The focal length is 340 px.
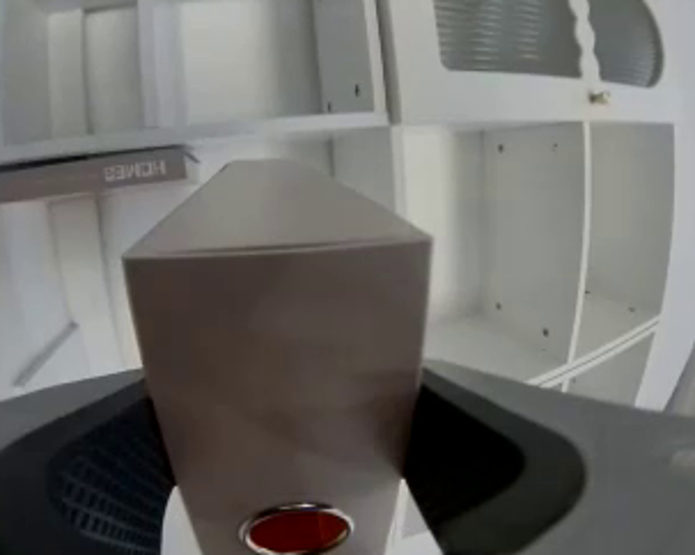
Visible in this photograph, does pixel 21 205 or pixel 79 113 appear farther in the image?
pixel 79 113

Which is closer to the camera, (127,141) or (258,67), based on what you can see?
(127,141)

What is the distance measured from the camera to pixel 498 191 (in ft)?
2.173

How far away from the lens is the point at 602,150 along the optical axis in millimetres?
703

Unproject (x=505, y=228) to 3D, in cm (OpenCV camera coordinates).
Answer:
(31.7, -8.9, 66.9)

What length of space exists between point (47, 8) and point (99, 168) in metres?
0.373

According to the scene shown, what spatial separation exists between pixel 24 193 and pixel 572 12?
2.618ft

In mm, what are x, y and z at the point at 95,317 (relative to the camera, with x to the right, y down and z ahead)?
(-455, 94, 547)

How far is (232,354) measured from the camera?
0.070 meters

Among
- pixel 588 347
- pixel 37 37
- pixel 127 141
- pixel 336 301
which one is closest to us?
pixel 336 301

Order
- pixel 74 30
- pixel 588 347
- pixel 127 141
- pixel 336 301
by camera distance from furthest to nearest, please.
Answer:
pixel 588 347 → pixel 74 30 → pixel 127 141 → pixel 336 301

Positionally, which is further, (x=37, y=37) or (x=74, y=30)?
(x=74, y=30)

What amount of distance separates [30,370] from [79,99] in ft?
1.470

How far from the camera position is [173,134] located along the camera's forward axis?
305 mm

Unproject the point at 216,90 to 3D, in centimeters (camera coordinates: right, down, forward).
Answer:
(-22.2, -31.6, 50.4)

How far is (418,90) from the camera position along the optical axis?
34.1 centimetres

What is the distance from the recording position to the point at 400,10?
30.8 centimetres

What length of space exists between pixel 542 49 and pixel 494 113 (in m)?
0.141

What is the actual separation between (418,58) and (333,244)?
36.2 centimetres

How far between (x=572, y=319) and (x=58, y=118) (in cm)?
93.7

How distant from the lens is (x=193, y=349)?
0.222 ft

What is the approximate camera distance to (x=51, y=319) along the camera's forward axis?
468mm

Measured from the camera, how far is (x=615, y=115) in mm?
450
